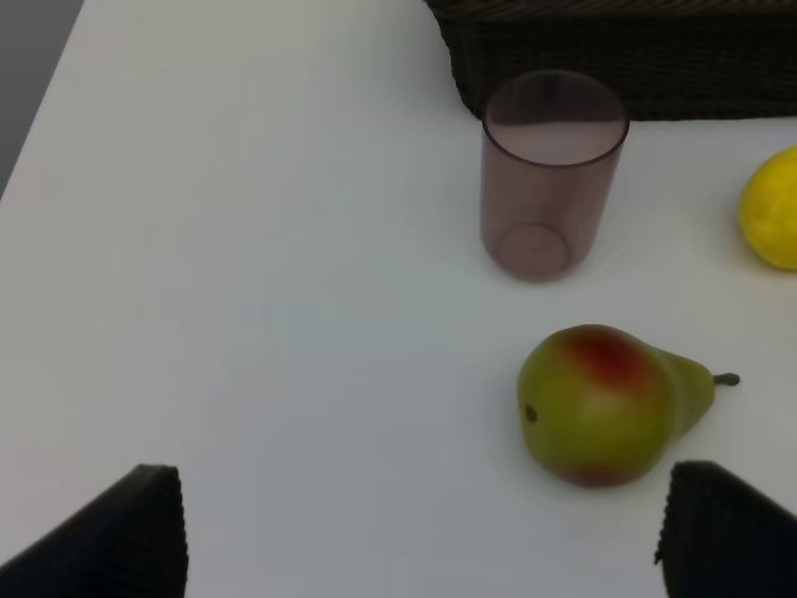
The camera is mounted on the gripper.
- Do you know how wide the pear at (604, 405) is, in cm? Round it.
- About 6cm
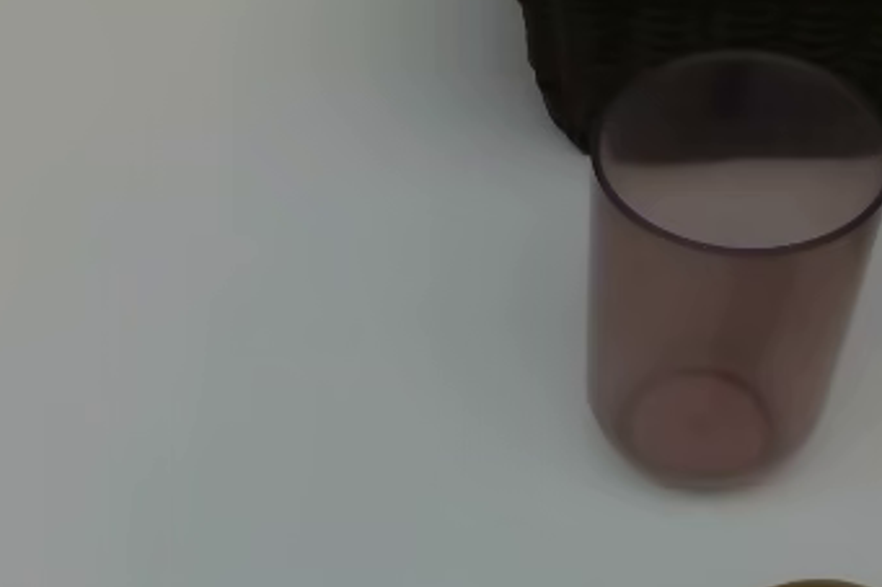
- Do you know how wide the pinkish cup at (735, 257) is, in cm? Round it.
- About 6cm
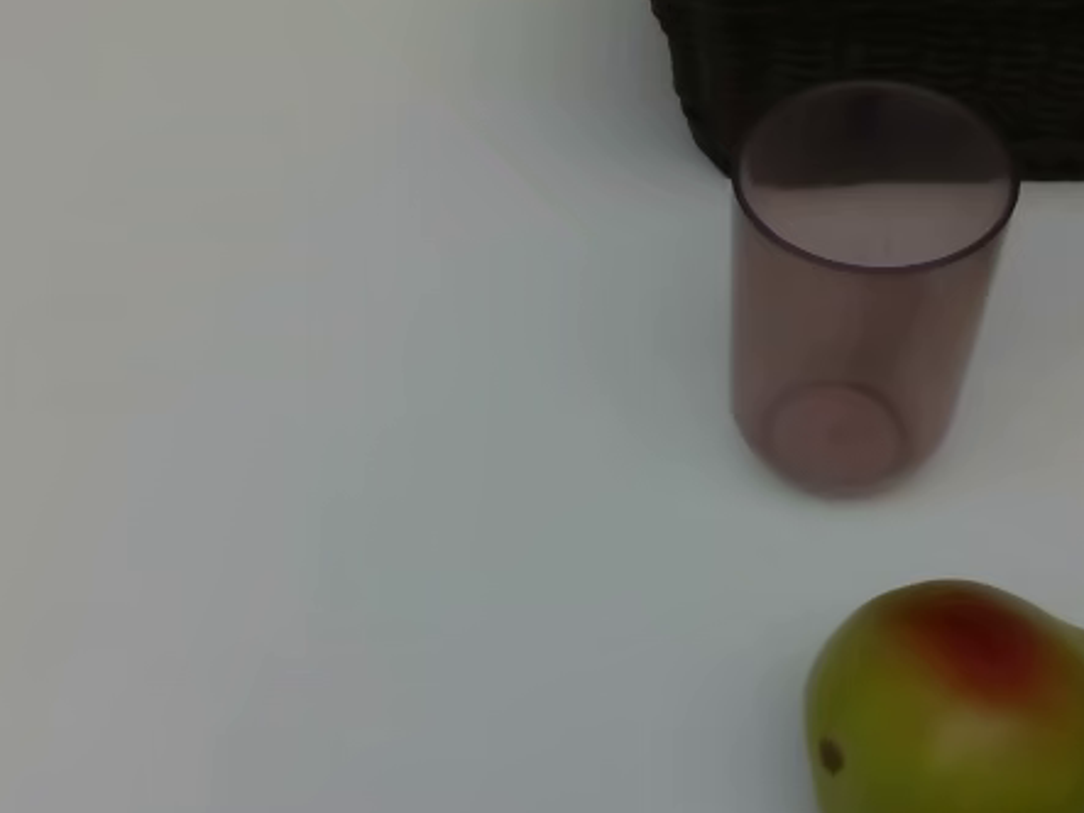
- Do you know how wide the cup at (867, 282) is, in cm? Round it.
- About 5cm
